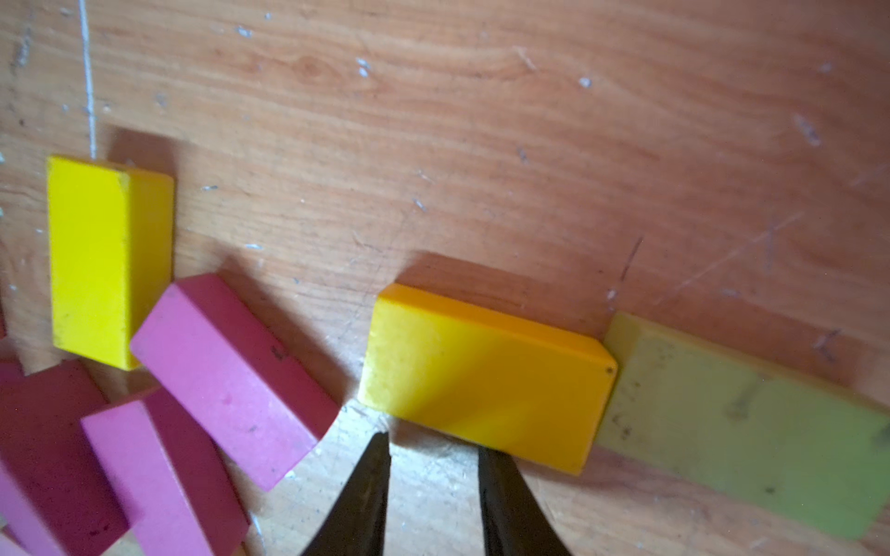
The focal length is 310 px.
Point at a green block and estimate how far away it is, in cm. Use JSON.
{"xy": [758, 431], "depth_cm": 7.3}
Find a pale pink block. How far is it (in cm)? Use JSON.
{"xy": [202, 344], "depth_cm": 9.2}
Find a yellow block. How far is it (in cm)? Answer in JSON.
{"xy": [505, 381], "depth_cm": 7.8}
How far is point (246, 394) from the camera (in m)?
0.09
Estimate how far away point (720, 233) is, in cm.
7.9
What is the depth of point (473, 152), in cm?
8.6
